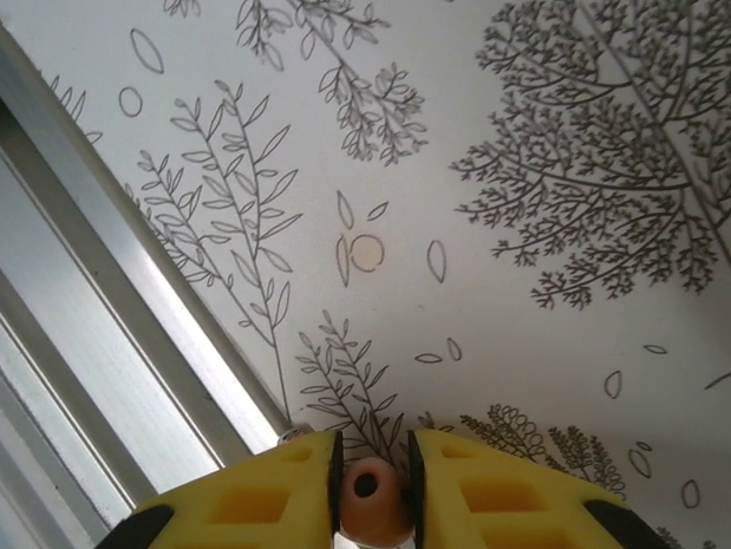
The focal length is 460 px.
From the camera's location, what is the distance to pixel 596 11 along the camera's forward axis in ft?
0.254

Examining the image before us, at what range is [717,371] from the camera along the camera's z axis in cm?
8.0

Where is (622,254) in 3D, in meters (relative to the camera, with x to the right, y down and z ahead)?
(0.046, -0.004, 0.082)

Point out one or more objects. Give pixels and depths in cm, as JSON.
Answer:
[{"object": "small red-orange earbud", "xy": [372, 508], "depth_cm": 8.4}]

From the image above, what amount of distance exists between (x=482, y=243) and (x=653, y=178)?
31mm

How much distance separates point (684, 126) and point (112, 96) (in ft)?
0.377

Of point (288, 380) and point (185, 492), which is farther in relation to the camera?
point (288, 380)

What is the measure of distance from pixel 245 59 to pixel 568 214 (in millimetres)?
71

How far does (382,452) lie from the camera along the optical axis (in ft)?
0.323

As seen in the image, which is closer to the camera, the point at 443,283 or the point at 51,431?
the point at 443,283

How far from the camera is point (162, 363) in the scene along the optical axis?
0.110 meters

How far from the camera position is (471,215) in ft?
0.286

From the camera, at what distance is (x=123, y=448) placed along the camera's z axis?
11.7 centimetres

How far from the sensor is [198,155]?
0.328 feet

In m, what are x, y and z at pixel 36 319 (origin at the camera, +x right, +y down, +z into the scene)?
(-0.084, 0.011, 0.117)

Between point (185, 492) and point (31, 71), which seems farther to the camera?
point (31, 71)

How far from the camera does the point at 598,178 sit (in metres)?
0.081

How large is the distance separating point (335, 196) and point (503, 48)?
0.135 feet
